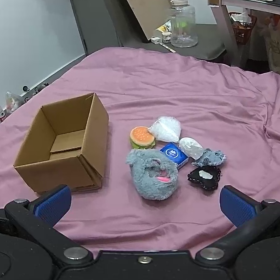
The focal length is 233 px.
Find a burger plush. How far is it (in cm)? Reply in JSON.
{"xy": [143, 137], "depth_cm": 48.1}
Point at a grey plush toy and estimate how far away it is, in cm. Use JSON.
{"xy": [153, 175], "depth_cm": 38.4}
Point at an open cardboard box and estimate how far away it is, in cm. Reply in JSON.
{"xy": [64, 147], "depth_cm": 54.4}
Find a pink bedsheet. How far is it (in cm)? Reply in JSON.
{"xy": [231, 112], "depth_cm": 53.0}
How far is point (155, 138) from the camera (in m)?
0.489
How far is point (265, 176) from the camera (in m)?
0.394
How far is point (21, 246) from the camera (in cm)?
5.4
